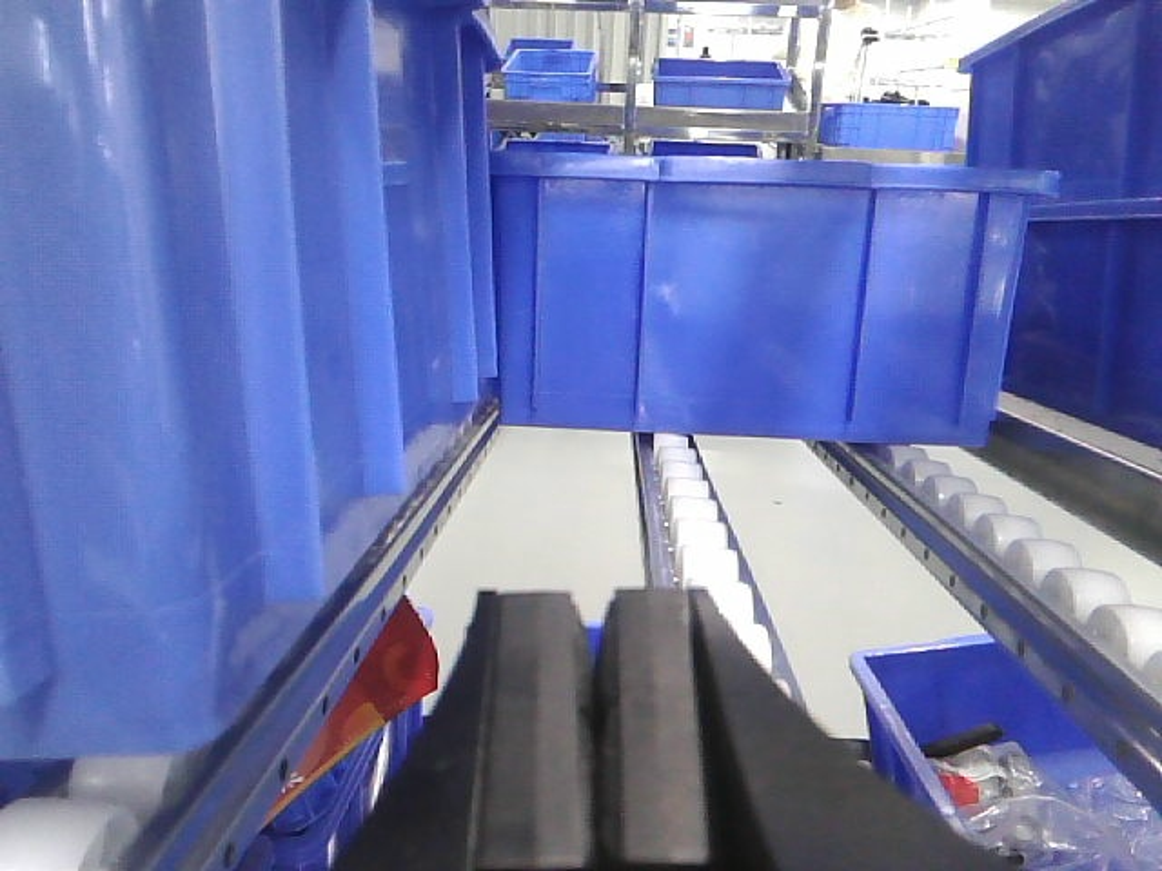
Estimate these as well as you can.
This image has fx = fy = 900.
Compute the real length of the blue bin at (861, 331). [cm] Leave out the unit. 31.5
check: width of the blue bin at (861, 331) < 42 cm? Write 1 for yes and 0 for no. 1
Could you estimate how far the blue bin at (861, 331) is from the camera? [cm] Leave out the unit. 56.1
